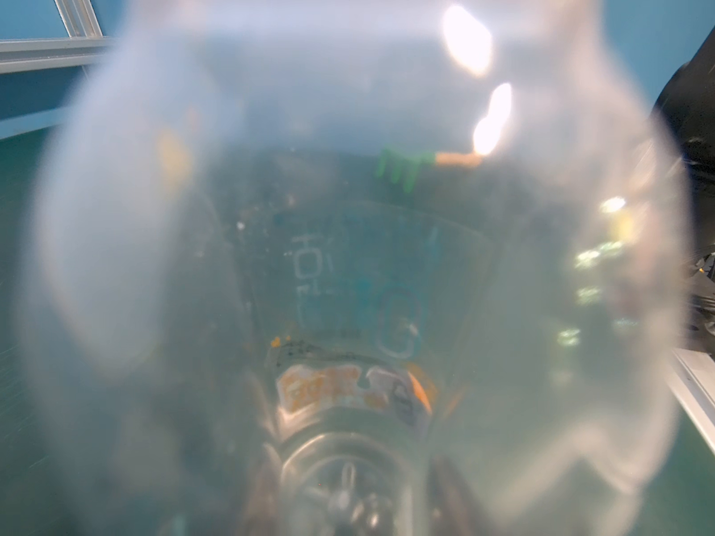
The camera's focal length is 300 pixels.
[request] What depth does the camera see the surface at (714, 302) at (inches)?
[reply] 8.6 inches.
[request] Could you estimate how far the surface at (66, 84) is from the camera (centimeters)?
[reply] 46.1 centimeters.
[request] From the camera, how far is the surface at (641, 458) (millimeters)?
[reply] 137 millimeters.
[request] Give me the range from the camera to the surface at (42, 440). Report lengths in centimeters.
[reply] 12.3 centimeters.
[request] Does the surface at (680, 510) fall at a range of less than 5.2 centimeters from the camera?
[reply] No.
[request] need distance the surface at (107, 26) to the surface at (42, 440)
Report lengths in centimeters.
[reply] 62.6 centimeters.
